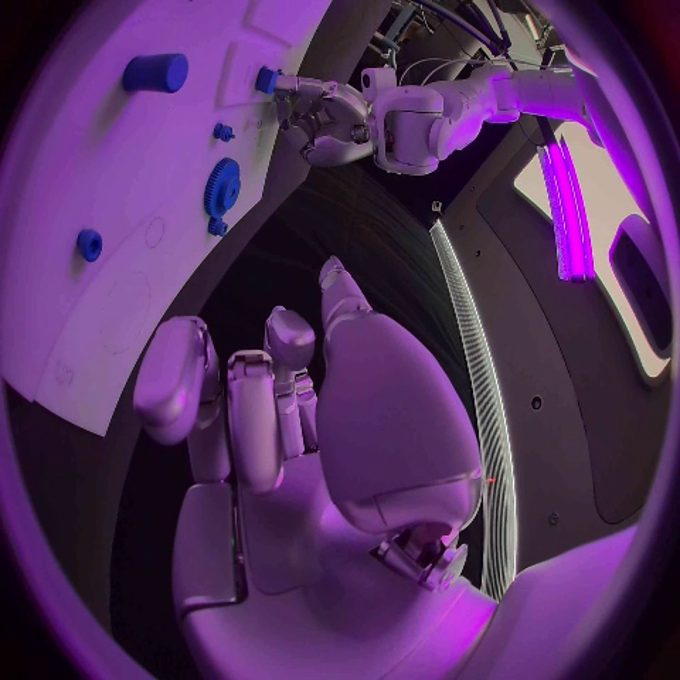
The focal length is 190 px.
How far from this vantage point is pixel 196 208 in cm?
13.7

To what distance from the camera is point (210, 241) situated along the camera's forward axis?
0.18m

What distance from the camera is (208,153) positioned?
117 mm

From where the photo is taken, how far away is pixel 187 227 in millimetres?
136

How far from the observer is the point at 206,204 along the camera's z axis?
0.14 metres

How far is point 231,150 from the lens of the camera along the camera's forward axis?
5.65 inches
